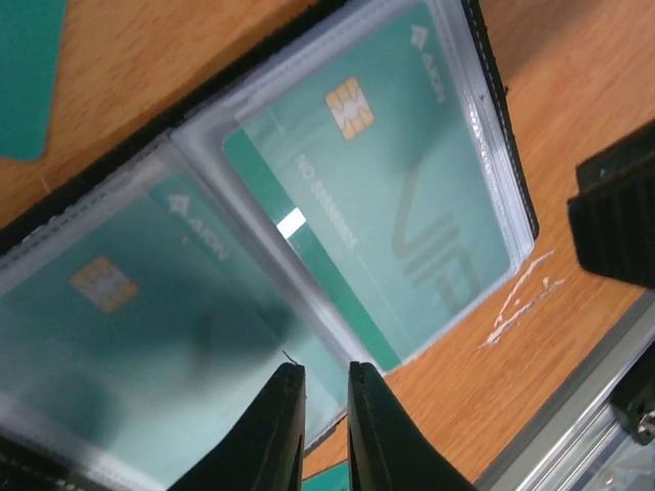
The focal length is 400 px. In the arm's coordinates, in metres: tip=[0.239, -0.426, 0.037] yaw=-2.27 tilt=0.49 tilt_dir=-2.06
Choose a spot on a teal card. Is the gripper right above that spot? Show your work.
Teal card: at (360, 161)
Where the gripper would land: (302, 352)
Gap right in the picture ≈ 0.013 m
Gap up in the picture ≈ 0.050 m
Picture right, in the arm's axes = (cos(yaw), sin(yaw)) = (cos(-2.27), sin(-2.27)) = (-0.644, -0.765)
Picture up, in the arm's axes = (-sin(yaw), cos(yaw)) = (0.765, -0.644)
Move = gap right × picture right + gap up × picture up = 0.013 × (-0.644, -0.765) + 0.050 × (0.765, -0.644) = (0.030, -0.042) m
Target = tip + move = (0.239, -0.426) + (0.030, -0.042) = (0.269, -0.468) m
Distance to move = √(0.030² + (-0.042)²) = 0.052 m
Lined up (within 0.02 m)? 0.052 ≥ 0.02, so no
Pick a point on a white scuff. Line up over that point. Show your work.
White scuff: at (537, 261)
Where the gripper would land: (302, 352)
Gap right in the picture ≈ 0.104 m
Gap up in the picture ≈ 0.004 m
Picture right, in the arm's axes = (cos(yaw), sin(yaw)) = (cos(-2.27), sin(-2.27)) = (-0.644, -0.765)
Picture up, in the arm's axes = (-sin(yaw), cos(yaw)) = (0.765, -0.644)
Move = gap right × picture right + gap up × picture up = 0.104 × (-0.644, -0.765) + 0.004 × (0.765, -0.644) = (-0.064, -0.082) m
Target = tip + move = (0.239, -0.426) + (-0.064, -0.082) = (0.175, -0.508) m
Distance to move = √((-0.064)² + (-0.082)²) = 0.104 m
Lined up to begin with (within 0.02 m)? 0.104 ≥ 0.02, so no
